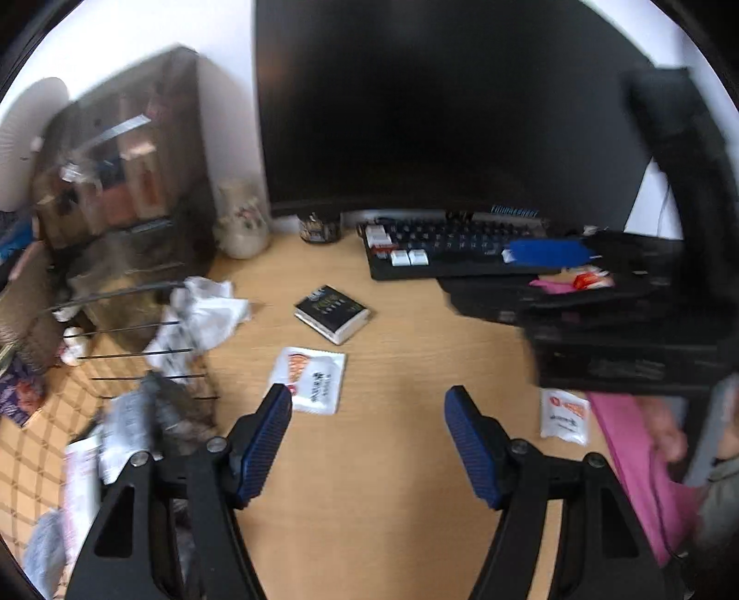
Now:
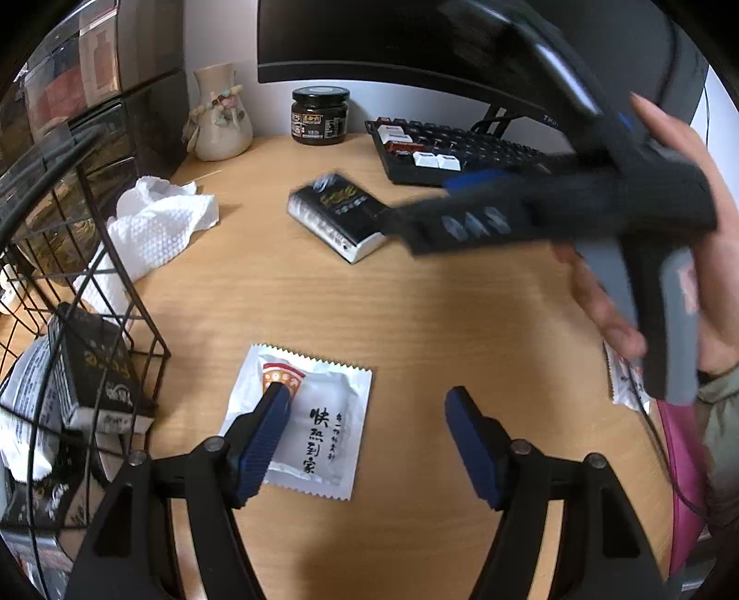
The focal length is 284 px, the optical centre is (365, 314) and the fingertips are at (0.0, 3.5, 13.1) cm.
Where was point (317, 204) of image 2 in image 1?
[312, 309]
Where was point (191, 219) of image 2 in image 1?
[232, 315]
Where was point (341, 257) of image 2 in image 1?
[330, 342]
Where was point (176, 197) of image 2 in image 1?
[220, 299]
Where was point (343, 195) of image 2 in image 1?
[329, 300]
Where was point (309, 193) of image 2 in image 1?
[308, 303]
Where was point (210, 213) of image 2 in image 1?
[245, 312]
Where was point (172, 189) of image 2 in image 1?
[212, 286]
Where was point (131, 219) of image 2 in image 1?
[189, 313]
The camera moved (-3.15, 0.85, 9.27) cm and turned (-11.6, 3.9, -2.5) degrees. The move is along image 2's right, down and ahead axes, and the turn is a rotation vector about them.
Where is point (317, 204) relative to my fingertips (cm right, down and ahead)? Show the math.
In image 1: (312, 309)
Lens distortion: too large to triangulate
Estimated depth ≈ 17.0 cm
Right of the camera ≈ -3.1 cm
Down from the camera ≈ -7.0 cm
Offset = (right, down, depth) - fingertips = (-3.1, -7.0, 17.0) - (0.0, 3.5, 13.1) = (-3.1, -10.5, 3.9) cm
If I closed now, would that point be between the fingertips? no
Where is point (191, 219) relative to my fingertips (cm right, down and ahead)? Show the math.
In image 1: (232, 315)
Lens distortion: too large to triangulate
Estimated depth ≈ 16.9 cm
Right of the camera ≈ -12.6 cm
Down from the camera ≈ -6.9 cm
Offset = (right, down, depth) - fingertips = (-12.6, -6.9, 16.9) - (0.0, 3.5, 13.1) = (-12.6, -10.4, 3.8) cm
If I closed now, would that point be between the fingertips? no
